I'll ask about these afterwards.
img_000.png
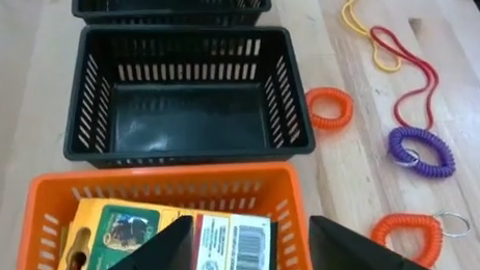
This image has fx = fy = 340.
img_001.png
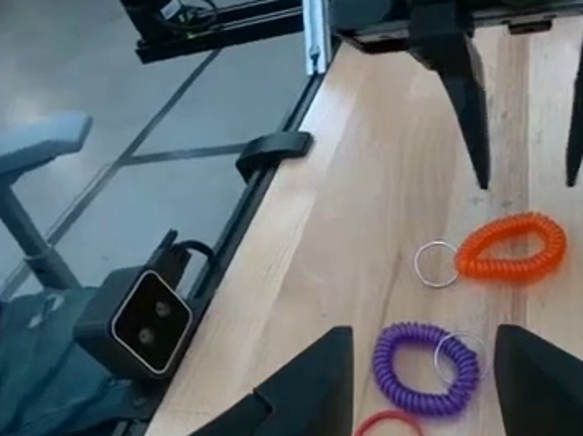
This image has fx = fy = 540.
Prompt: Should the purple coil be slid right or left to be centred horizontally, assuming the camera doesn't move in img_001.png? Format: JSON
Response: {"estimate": "left"}

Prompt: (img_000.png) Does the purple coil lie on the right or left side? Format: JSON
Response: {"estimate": "right"}

